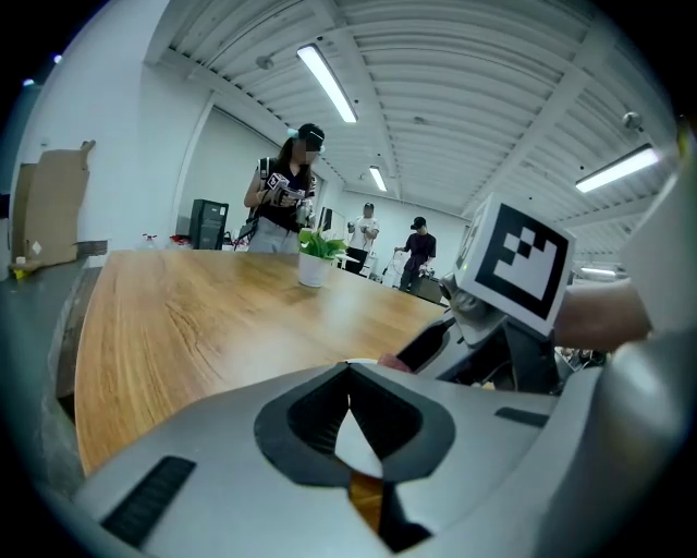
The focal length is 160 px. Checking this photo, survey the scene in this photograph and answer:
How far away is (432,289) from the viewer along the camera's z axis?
4.074m

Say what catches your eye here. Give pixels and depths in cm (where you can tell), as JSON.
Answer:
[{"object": "table", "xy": [234, 316], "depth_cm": 23.7}, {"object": "plate", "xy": [354, 441]}]

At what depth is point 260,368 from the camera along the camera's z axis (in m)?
0.163

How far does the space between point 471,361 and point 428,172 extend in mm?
3840

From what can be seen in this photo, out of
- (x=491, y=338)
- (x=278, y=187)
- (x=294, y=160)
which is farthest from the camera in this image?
(x=294, y=160)

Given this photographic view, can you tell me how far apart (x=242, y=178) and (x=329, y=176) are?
254.7 centimetres

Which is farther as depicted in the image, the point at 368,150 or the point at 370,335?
the point at 368,150

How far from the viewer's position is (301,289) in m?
0.459

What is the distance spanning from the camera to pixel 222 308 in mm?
242

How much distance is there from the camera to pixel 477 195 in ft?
8.588

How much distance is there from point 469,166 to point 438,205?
6.000ft

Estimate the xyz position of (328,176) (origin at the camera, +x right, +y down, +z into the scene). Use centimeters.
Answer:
(-55.7, -294.8, 418.4)

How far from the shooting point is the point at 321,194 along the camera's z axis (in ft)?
14.378

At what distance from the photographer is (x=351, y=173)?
13.381ft

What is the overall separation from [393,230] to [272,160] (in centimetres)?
403.0

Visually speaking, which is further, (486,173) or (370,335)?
(486,173)

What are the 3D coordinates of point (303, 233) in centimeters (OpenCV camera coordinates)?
(-13.0, -13.4, 45.8)

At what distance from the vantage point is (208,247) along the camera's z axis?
1887 millimetres
